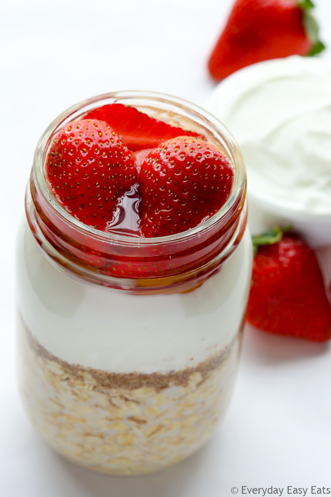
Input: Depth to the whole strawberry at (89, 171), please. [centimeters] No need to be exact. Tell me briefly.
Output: 28 cm.
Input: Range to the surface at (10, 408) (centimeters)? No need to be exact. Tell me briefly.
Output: Its depth is about 39 cm.
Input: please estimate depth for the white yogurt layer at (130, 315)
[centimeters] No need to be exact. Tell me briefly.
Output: 29 cm, roughly.
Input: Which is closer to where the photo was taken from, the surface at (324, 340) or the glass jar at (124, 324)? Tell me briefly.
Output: The glass jar at (124, 324) is nearer.
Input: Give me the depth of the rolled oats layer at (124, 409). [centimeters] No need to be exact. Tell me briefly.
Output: The camera is 32 cm from the rolled oats layer at (124, 409).
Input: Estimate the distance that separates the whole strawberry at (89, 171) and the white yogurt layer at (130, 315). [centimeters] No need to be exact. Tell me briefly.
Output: They're about 5 cm apart.
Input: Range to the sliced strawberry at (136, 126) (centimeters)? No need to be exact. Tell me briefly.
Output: Roughly 31 cm.
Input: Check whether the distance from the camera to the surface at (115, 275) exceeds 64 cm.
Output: no
